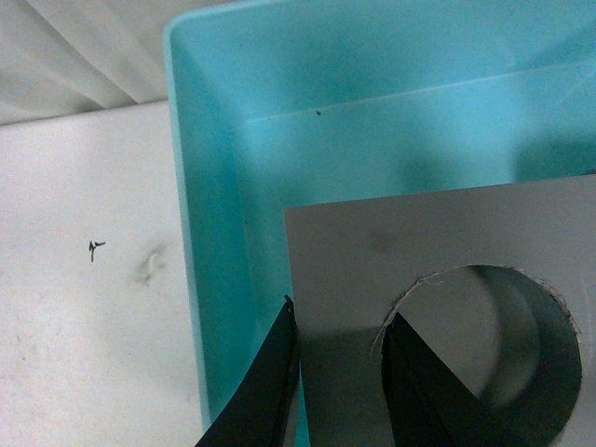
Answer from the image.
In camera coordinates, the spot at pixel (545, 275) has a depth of 90 mm.
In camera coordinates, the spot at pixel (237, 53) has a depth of 205 mm.
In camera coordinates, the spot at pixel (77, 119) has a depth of 291 mm.
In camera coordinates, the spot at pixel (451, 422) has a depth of 63 mm.
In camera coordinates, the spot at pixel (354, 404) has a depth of 87 mm.
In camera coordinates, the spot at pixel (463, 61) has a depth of 250 mm.
